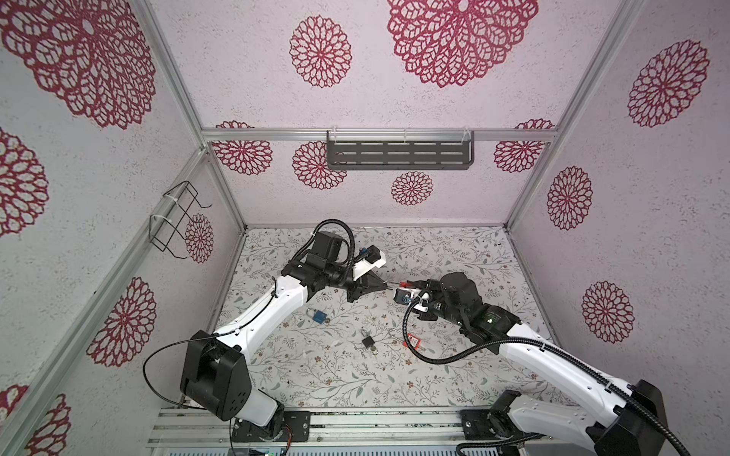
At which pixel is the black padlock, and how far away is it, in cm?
(368, 341), 90.7 cm
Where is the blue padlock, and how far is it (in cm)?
(319, 317), 95.7 cm
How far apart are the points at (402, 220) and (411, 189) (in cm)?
16.9
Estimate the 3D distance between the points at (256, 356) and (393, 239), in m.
0.672
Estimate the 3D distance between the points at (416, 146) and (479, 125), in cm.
21.7
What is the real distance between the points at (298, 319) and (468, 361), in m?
0.562
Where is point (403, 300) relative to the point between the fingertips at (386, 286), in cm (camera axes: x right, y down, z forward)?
3.0, 1.7, -10.9
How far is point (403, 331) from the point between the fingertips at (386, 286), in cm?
15.2
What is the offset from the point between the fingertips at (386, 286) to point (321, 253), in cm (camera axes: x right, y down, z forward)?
-15.2, -8.8, -11.4
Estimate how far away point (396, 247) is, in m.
1.164
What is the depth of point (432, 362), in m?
0.586
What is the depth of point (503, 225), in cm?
127.2
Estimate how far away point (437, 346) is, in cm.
90.6
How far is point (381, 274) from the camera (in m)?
1.075
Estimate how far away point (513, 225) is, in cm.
125.6
